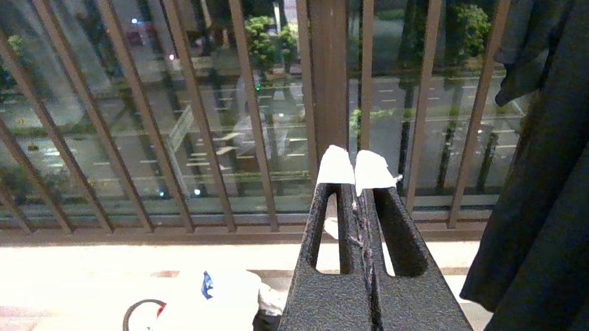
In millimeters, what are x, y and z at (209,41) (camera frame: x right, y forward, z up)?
(-164, 759, 243)

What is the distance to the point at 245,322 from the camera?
0.80 meters

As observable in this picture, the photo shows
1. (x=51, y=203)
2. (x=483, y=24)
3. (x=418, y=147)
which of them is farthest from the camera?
(x=51, y=203)

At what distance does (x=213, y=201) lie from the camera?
1.06 metres

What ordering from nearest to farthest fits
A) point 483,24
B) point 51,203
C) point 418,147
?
point 483,24
point 418,147
point 51,203

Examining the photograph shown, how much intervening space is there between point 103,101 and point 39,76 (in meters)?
0.13

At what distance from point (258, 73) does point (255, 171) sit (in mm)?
277

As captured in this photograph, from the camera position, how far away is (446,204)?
0.97m

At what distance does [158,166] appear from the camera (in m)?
0.99

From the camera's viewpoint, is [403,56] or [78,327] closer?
[403,56]

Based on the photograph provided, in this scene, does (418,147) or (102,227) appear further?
(102,227)

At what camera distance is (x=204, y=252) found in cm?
109.7

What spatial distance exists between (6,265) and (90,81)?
69.9 cm

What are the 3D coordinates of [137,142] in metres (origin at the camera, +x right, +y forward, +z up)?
(-0.378, 0.942, 0.054)

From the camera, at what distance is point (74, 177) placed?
1.02 m

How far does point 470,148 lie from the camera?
33.22 inches

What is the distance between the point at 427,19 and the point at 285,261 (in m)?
0.70

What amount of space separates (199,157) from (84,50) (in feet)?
1.07

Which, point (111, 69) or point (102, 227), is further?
point (102, 227)

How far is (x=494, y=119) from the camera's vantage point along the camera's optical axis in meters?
0.80

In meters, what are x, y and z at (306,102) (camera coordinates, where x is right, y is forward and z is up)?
(0.027, 0.803, 0.133)

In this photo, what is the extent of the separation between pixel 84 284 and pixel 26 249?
194mm

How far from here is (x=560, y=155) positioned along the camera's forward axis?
1.299ft
